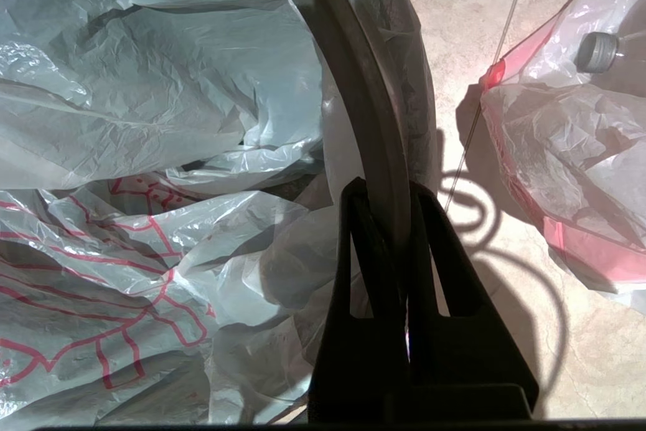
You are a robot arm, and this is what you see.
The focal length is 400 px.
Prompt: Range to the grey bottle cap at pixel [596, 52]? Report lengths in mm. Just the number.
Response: 288

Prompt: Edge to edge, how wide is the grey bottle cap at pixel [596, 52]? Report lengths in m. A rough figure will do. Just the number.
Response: 0.03

